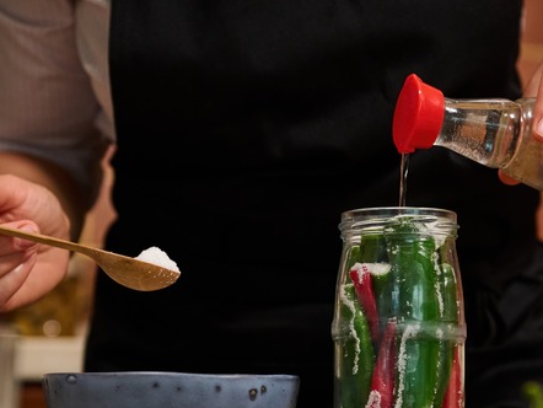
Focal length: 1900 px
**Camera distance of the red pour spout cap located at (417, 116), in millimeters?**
1164 millimeters

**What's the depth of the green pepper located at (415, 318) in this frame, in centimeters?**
113.6 centimeters

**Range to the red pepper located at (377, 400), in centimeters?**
112.5 centimeters

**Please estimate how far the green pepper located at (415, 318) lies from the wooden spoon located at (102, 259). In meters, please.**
0.229 meters

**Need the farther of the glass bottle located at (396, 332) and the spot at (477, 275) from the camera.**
the spot at (477, 275)

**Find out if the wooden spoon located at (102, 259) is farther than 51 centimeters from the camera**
yes

